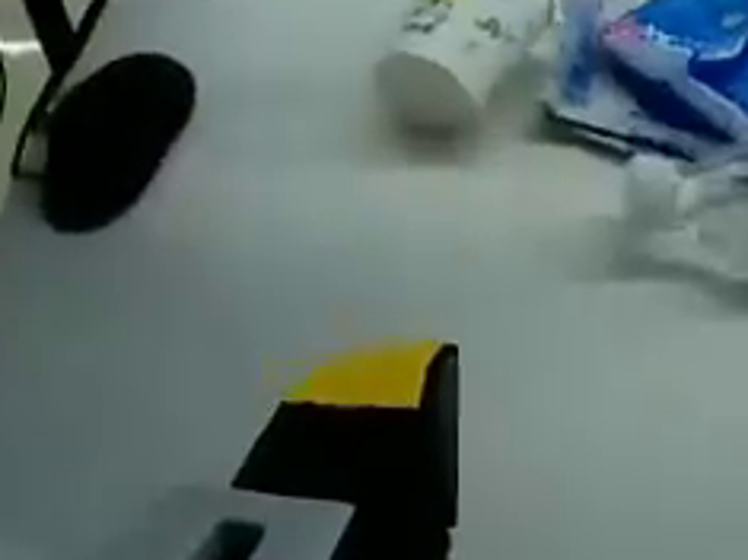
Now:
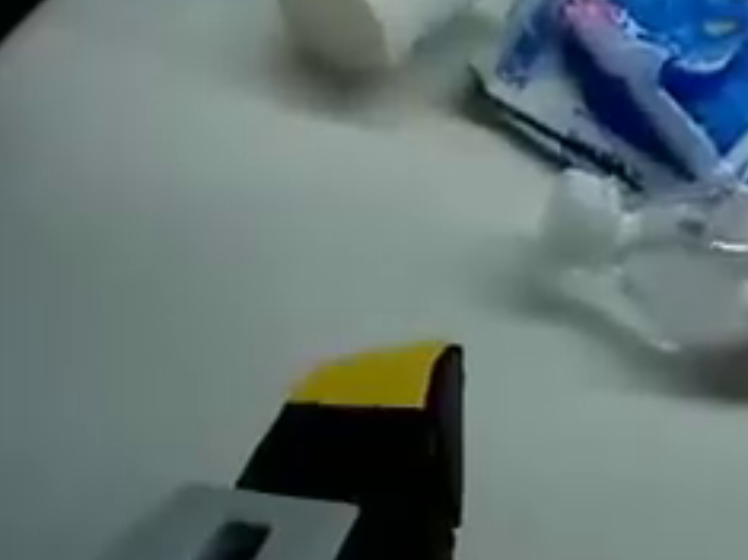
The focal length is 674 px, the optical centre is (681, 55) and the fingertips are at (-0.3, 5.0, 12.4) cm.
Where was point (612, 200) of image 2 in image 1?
[674, 174]
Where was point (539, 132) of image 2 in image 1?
[606, 136]
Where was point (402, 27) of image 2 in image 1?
[478, 83]
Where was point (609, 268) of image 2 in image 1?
[683, 226]
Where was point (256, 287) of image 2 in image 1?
[409, 304]
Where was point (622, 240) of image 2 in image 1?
[688, 202]
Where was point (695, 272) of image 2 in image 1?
out of view
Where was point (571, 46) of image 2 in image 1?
[615, 65]
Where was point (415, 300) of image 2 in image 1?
[532, 287]
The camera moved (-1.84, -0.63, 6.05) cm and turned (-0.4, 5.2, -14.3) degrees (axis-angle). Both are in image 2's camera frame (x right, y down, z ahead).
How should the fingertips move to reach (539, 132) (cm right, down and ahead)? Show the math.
In image 1: (606, 136)
Lens distortion: small
Without the rotation = (606, 136) rotated by (0.4, -5.2, 14.3) degrees = (526, 103)
Shift in y = 103 - 132 = -29 px
Pixels from centre = 103 - 55 = 48 px
Depth = (focal length * move down - pixels from centre * move ahead) / shift = (674 * (-0.63) - 48 * 6.05) / (-29) = (-424.62 - 290.4) / (-29) = -715.02 / (-29) = 24.7 cm
Right of the camera = (x - centre x) * depth / focal length = (539 - 681) * 24.7 / 674 = -5.2 cm
Down from the camera = (y - centre y) * depth / focal length = (132 - 55) * 24.7 / 674 = 2.8 cm
Offset = (right, down, depth) - fingertips = (-5.2, 2.8, 24.7) - (-0.3, 5.0, 12.4) = (-4.9, -2.2, 12.3) cm
Between the fingers? no
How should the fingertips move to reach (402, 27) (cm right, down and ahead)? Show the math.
In image 1: (478, 83)
Lens distortion: too large to triangulate
Depth ≈ 21.4 cm
Right of the camera ≈ -9.4 cm
Down from the camera ≈ -0.9 cm
Offset = (right, down, depth) - fingertips = (-9.4, -0.9, 21.4) - (-0.3, 5.0, 12.4) = (-9.1, -5.9, 9.0) cm
Between the fingers? no
